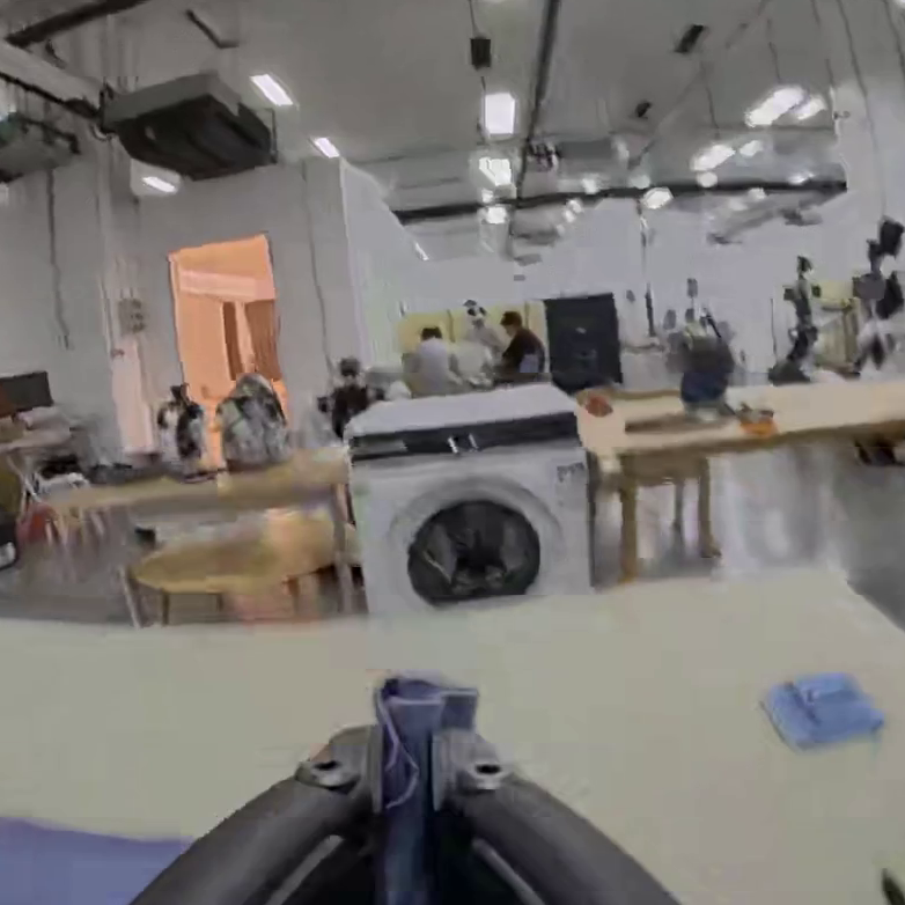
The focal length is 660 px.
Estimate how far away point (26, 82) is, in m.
3.87
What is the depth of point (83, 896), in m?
0.51
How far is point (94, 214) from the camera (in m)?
5.92
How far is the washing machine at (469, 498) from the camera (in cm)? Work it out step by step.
Physical size: about 59.5 cm
Opposite edges: (355, 512), (588, 485)
Size in the image = sqrt((588 - 355)^2 + (512 - 485)^2) = 235 px
Depth = focal length * physical size / size in the image = 660 * 59.5 / 235 = 167.1 cm
